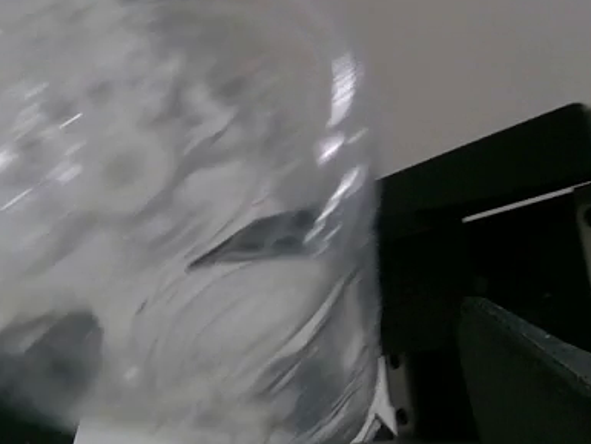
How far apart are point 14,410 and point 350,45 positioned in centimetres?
70.0

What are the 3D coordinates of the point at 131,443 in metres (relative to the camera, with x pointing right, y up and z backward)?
(-0.140, -0.188, -0.504)

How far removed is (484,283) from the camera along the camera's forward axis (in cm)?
19.8

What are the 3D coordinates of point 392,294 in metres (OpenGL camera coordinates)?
(0.034, -0.026, -0.211)

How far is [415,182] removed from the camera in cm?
18.1

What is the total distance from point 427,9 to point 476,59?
8.0 cm

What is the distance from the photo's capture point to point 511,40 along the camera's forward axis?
0.678 meters

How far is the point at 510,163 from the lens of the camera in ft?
0.552

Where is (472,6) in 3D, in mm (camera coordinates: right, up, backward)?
(198, 241, -680)

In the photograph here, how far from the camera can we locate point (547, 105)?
27.15 inches

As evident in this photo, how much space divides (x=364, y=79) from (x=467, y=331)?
25.64 inches

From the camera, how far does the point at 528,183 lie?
0.165m

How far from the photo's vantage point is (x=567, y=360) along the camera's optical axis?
0.097 metres

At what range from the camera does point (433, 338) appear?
20.1 cm

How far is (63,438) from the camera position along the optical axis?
0.421ft

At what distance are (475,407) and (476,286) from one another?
65 mm

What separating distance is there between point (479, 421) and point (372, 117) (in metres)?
0.670
